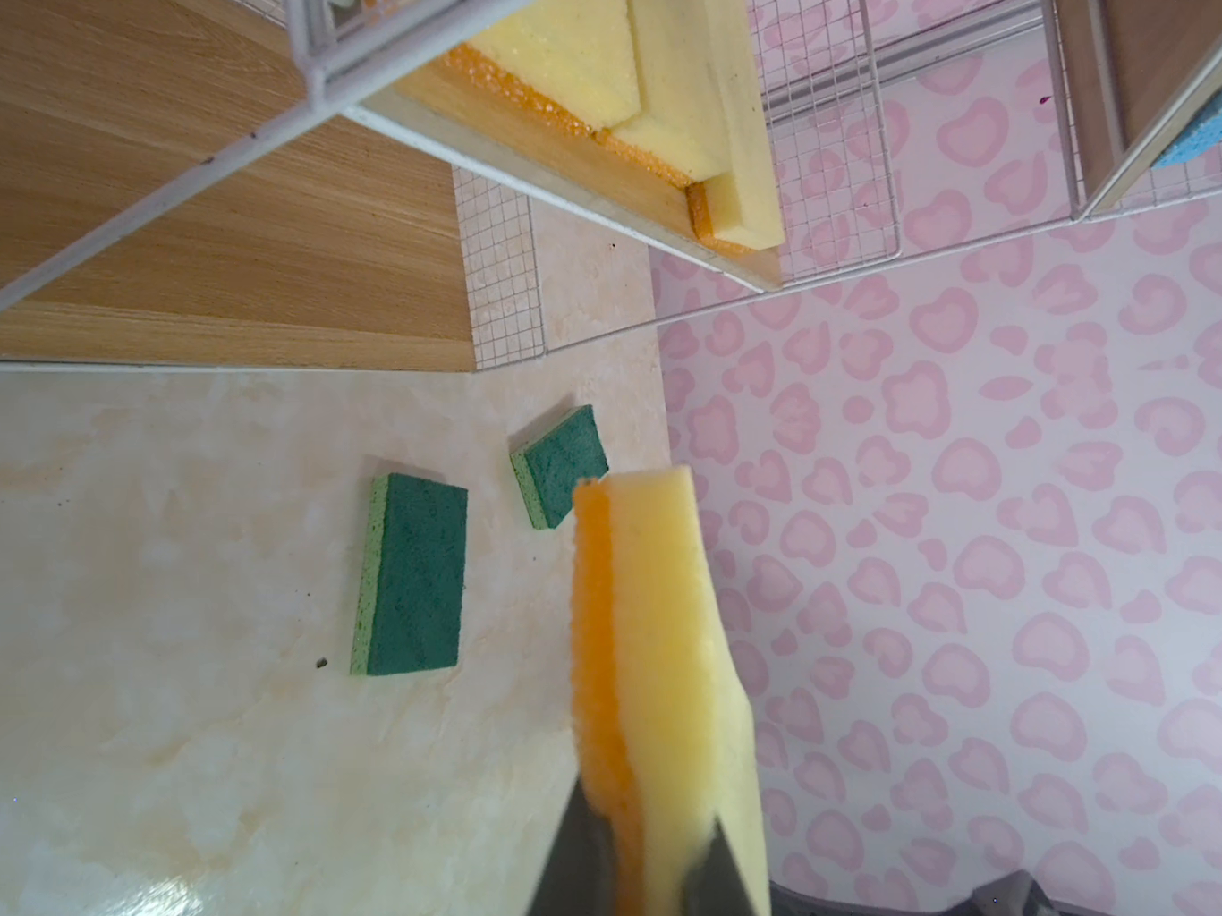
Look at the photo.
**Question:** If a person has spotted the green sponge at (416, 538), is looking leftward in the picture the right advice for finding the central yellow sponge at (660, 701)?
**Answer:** no

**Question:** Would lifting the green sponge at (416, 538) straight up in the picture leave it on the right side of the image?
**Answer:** no

